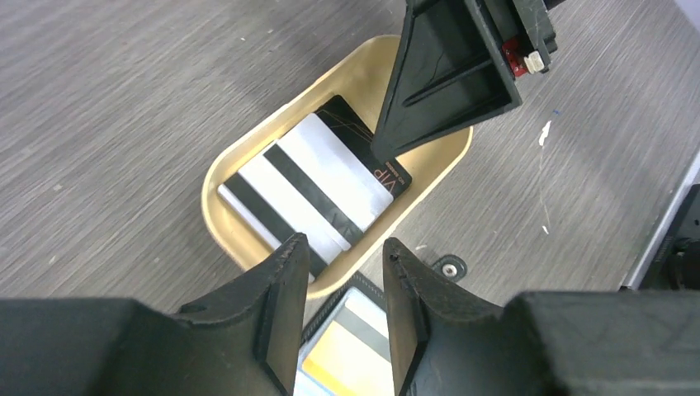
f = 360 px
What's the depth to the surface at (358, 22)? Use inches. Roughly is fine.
11 inches
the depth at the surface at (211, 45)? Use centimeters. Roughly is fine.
25 centimeters
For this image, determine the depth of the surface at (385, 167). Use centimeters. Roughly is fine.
26 centimeters
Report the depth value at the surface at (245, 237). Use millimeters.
227 millimeters
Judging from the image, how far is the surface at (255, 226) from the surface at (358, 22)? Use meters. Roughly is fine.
0.18 meters
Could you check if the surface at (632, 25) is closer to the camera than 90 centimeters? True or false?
true
